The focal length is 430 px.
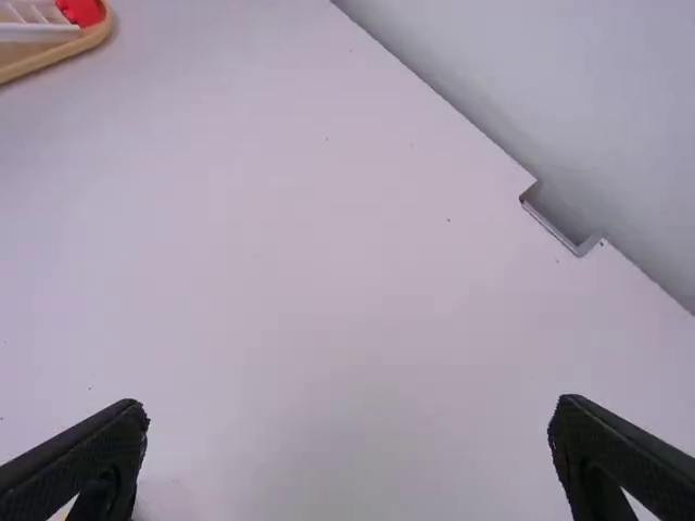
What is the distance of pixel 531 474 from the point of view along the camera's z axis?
0.819ft

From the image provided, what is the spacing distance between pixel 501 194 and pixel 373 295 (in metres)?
0.137

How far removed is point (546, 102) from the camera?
1.062 feet

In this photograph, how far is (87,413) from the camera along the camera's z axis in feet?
0.785

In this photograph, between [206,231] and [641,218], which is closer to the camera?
[206,231]

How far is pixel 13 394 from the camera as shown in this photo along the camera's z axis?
24.0cm

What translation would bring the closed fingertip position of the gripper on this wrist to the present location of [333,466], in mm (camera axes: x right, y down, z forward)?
(-9, 79, 146)

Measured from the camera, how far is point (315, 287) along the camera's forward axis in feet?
0.936

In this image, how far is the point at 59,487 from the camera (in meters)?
0.068

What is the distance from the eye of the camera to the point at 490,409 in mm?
263

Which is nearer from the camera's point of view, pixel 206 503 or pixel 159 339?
pixel 206 503

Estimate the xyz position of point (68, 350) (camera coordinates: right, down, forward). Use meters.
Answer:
(-0.168, 0.051, 0.253)

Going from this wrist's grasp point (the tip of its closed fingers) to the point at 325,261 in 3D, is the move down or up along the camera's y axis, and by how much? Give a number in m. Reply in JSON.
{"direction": "up", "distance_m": 0.038}

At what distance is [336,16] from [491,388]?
356mm

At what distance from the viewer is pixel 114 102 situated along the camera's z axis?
33.2 centimetres

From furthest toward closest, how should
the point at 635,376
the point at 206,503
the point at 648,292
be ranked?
the point at 648,292
the point at 635,376
the point at 206,503

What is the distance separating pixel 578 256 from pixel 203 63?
1.118 feet

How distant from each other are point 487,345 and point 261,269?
0.158 metres

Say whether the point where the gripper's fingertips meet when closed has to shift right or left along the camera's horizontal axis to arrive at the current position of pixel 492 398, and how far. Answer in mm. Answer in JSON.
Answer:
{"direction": "right", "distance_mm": 89}

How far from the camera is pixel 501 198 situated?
13.09 inches

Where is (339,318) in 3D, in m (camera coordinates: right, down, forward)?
(-0.006, 0.034, 0.278)

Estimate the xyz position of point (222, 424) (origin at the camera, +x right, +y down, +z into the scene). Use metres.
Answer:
(-0.073, 0.092, 0.244)

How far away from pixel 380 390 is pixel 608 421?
193 millimetres

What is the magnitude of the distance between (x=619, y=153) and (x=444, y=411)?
0.221 metres

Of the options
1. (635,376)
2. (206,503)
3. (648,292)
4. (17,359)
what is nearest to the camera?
(206,503)

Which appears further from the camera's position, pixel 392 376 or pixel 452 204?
pixel 452 204

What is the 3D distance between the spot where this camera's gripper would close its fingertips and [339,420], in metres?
0.167
